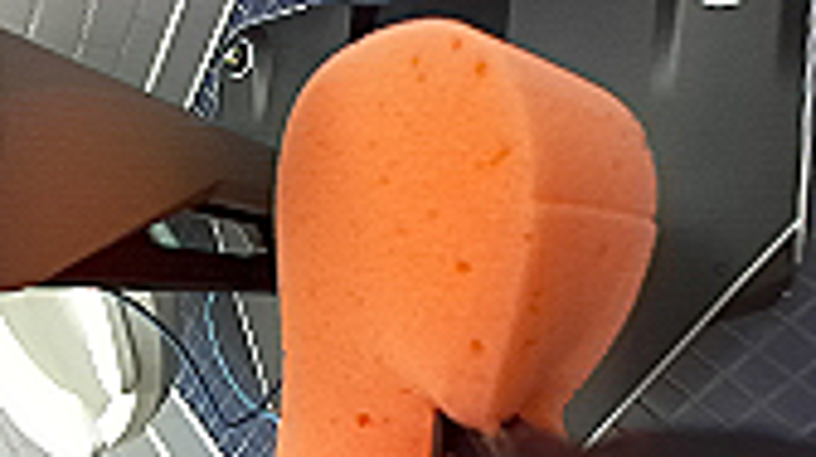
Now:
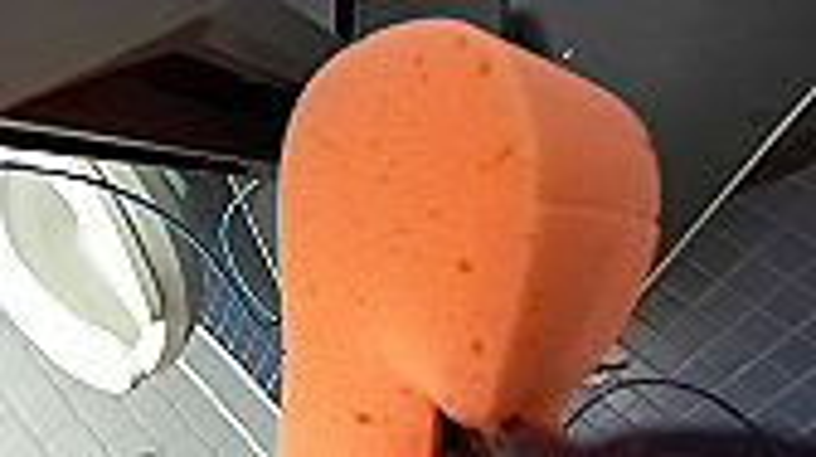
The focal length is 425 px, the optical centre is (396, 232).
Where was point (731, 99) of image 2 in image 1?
[696, 249]
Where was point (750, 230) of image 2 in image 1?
[726, 352]
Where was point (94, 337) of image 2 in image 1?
[60, 400]
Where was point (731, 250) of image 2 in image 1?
[708, 370]
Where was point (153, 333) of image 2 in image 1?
[121, 406]
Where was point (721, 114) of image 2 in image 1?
[688, 261]
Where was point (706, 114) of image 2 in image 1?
[674, 259]
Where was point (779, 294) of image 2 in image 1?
[756, 420]
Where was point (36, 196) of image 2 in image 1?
hidden
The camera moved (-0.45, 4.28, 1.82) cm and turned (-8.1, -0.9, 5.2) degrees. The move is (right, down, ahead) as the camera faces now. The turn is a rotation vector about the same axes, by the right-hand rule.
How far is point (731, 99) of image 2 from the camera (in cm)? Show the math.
Same point in image 1: (696, 249)
Lens distortion: small
Without the rotation = (696, 249) rotated by (8.1, 0.9, -5.2) degrees = (706, 160)
Parallax in y = 160 − 99 = 61 px
Pixels from centre = 160 − 232 = -72 px
Depth = (focal length × move down − pixels from centre × move ahead) ÷ parallax = (425 × 4.28 − (-72) × 1.82) ÷ 61 = (1819 − (-131.04)) ÷ 61 = 1950.04 ÷ 61 = 32.0 cm
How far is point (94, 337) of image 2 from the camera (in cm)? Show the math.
Same point in image 1: (60, 400)
Lens distortion: small
Without the rotation = (60, 400) rotated by (8.1, 0.9, -5.2) degrees = (99, 360)
Parallax in y = 360 − 337 = 23 px
Pixels from centre = 360 − 232 = 128 px
Depth = (focal length × move down − pixels from centre × move ahead) ÷ parallax = (425 × 4.28 − 128 × 1.82) ÷ 23 = (1819 − 232.96) ÷ 23 = 1586.04 ÷ 23 = 69.0 cm
